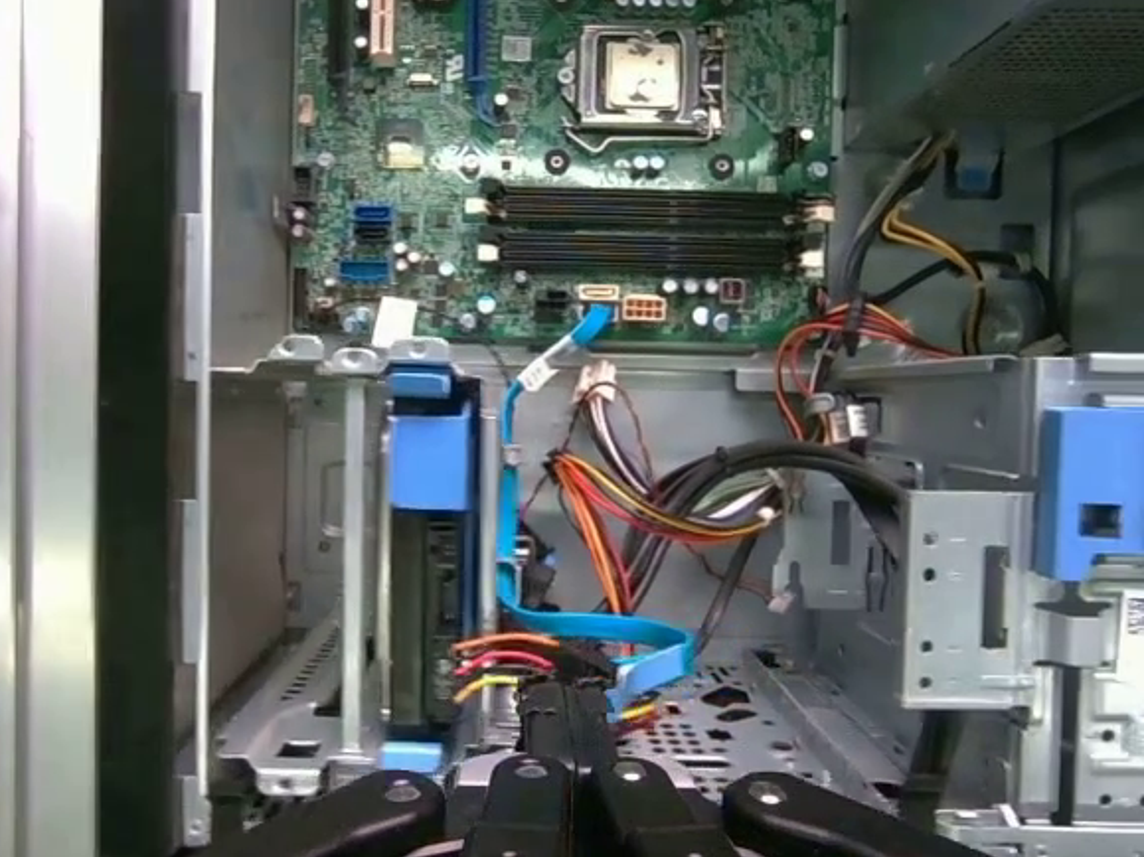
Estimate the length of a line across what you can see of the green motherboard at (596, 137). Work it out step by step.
Real size ≈ 24.8 cm
Edge pixels: (297, 130), (830, 143)
Apparent size = √((830 - 297)² + (143 - 130)²) = 533 px
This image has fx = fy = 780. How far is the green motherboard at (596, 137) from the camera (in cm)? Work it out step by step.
Distance = focal length × real size / apparent size = 780 × 24.8 / 533 = 36.3 cm
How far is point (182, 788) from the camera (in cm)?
21.4
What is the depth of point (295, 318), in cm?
36.5
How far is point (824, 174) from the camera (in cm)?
36.0
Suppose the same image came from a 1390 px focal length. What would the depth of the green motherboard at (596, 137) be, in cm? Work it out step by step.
Distance = focal length × real size / apparent size = 1390 × 24.8 / 533 = 64.7 cm
